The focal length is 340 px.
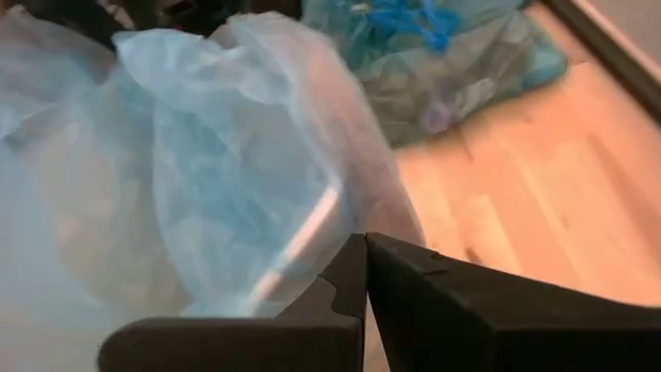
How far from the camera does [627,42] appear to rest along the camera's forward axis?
1.295 ft

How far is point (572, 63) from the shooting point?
1.384 ft

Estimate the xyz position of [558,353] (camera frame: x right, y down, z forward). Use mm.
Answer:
(24, 18, 35)

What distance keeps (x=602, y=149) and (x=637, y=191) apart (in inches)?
2.22

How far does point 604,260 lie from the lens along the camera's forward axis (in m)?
0.308

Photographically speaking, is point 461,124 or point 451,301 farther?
point 461,124

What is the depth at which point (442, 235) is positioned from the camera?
374mm

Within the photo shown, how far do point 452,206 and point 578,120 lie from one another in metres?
0.177

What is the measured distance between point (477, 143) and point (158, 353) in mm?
435

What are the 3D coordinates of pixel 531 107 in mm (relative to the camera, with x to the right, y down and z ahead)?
(248, -100, 413)

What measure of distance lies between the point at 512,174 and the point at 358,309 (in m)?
0.380

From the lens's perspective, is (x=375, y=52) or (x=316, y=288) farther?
(x=375, y=52)

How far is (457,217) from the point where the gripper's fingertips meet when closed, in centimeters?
29.9

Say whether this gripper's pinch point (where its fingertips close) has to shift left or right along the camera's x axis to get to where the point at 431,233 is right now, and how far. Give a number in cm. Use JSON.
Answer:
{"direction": "right", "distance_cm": 10.2}

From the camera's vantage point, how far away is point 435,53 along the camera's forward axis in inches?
15.39

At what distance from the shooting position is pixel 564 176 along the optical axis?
35.9 cm

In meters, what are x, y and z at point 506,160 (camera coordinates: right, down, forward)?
(0.205, -0.032, 0.391)

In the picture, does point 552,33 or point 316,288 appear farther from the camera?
point 552,33

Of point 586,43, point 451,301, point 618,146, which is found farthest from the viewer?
point 586,43

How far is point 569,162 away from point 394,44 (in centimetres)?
24.6

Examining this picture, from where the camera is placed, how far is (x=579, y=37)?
1.420 ft

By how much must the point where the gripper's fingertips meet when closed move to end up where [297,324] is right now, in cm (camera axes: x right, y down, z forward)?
(-1.4, -0.4, -7.3)

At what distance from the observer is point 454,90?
15.52 inches

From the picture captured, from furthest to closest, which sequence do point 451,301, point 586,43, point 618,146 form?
point 586,43, point 618,146, point 451,301

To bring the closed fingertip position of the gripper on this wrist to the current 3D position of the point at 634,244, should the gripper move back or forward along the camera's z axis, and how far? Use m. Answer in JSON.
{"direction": "forward", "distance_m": 0.197}

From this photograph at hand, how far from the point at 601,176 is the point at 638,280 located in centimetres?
10.9

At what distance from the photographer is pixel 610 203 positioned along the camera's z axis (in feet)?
1.083
